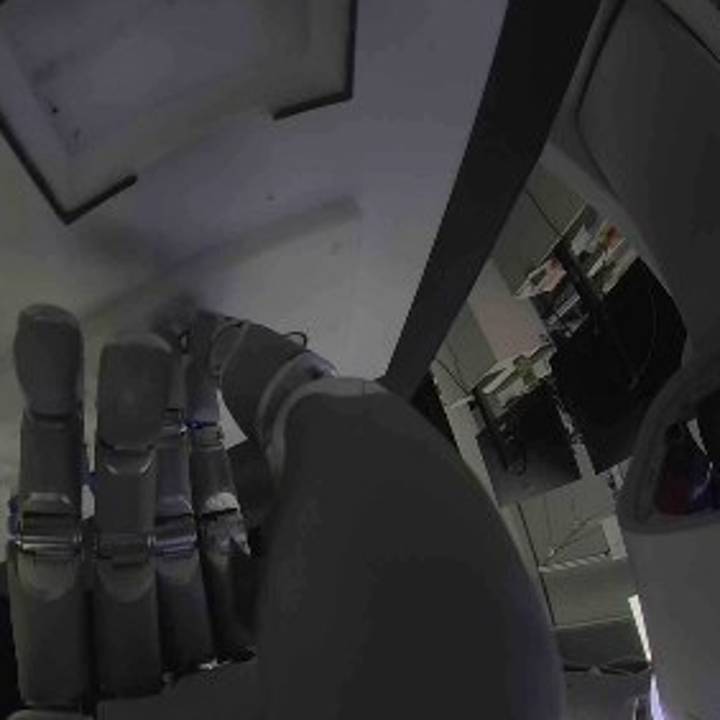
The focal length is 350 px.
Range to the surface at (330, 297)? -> 0.152 metres.
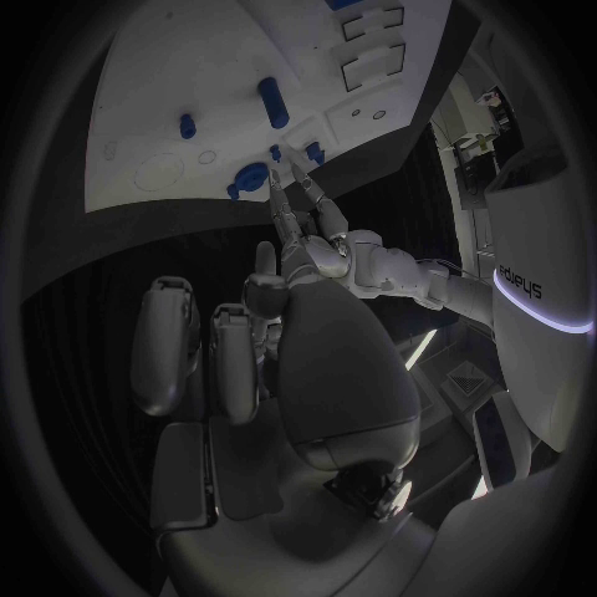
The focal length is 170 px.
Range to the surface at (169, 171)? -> 0.143 metres.
